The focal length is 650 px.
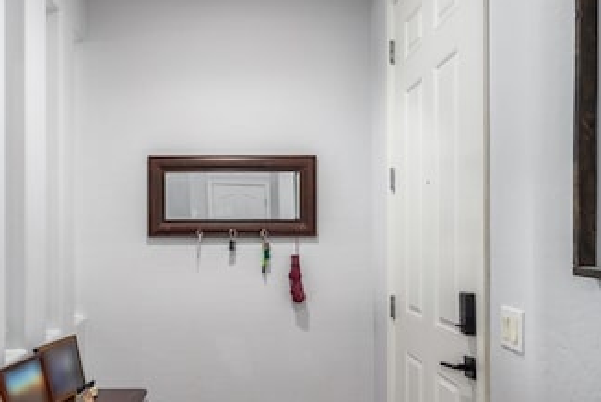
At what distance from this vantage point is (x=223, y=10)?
333 centimetres

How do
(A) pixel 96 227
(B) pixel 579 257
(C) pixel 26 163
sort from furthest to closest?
(A) pixel 96 227
(C) pixel 26 163
(B) pixel 579 257

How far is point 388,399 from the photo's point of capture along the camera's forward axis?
3003mm

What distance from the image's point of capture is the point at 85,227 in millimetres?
3193

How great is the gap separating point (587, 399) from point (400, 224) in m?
1.56

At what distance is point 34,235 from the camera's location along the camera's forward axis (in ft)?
7.68

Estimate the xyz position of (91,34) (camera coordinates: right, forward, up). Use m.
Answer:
(-1.06, 3.26, 0.84)

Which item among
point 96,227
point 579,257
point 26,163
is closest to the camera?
point 579,257

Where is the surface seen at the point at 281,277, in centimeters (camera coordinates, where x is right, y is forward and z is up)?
(-10, 329, -39)

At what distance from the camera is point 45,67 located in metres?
2.57

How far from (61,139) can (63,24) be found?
50 cm

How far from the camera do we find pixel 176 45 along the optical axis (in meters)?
3.30

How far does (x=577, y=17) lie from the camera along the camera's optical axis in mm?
1318

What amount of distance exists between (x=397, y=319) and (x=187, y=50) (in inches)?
65.9

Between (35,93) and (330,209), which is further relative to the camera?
(330,209)

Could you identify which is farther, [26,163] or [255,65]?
[255,65]

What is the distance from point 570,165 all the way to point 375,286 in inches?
77.4

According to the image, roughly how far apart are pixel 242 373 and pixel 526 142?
208 cm

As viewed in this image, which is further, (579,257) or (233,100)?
(233,100)

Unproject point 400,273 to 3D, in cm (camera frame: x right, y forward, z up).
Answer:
(42, 285, -32)

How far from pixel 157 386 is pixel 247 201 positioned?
1038 millimetres

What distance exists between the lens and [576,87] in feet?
4.35

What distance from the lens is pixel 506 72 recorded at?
1.79m
